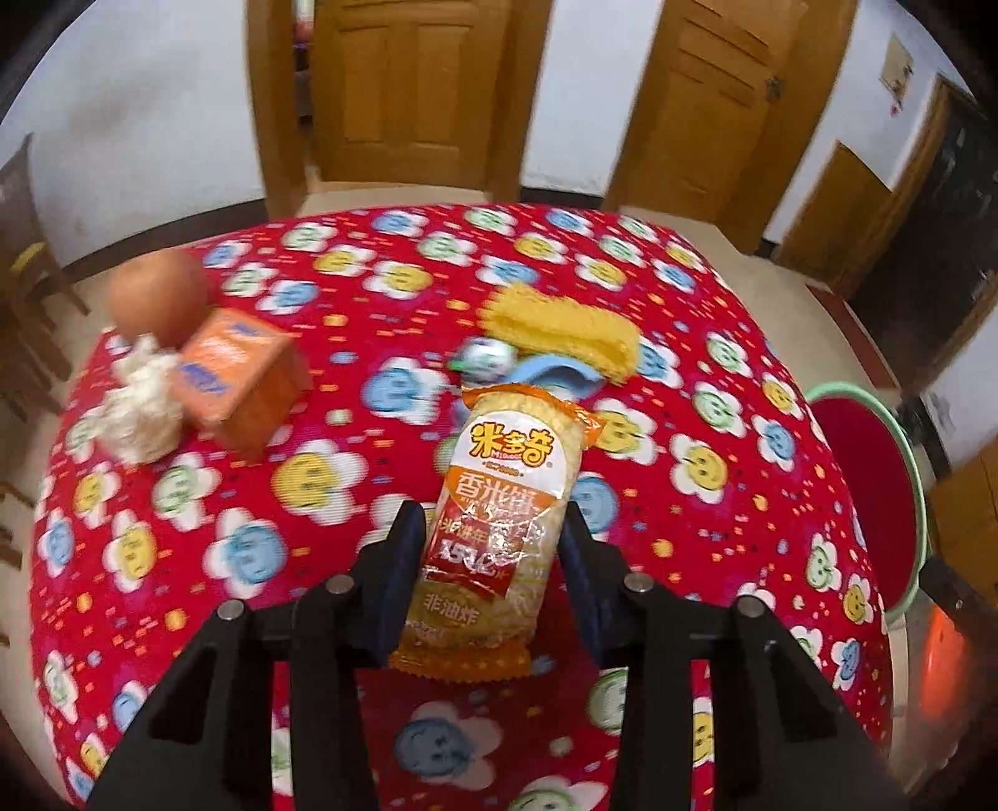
the desk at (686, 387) camera distance: 20.8 cm
the rice cracker packet measured width: 3.5 cm
the rice cracker packet z distance from camera: 10.5 cm
